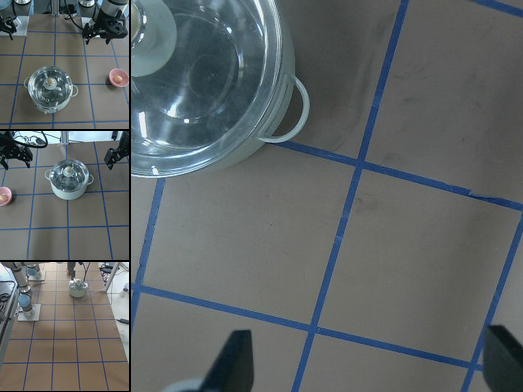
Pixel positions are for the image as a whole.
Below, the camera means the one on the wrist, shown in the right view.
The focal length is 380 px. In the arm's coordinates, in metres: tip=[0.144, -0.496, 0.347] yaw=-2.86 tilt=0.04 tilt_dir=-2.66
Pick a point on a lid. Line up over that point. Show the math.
Lid: at (204, 98)
Where the gripper would land: (337, 217)
Offset right in the image ≈ -0.143 m
Offset up in the image ≈ 0.144 m
Image right, in the arm's axes = (cos(yaw), sin(yaw)) = (cos(-2.86), sin(-2.86)) = (-0.961, -0.278)
Image up, in the arm's axes = (-sin(yaw), cos(yaw)) = (0.278, -0.961)
Move = offset right × image right + offset up × image up = -0.143 × (-0.961, -0.278) + 0.144 × (0.278, -0.961) = (0.177, -0.099) m
Goal = tip + move = (0.144, -0.496) + (0.177, -0.099) = (0.321, -0.595) m
Distance to move = √(0.177² + (-0.099)²) = 0.203 m
Lined up before moving (within 0.02 m)? 0.203 ≥ 0.02, so no
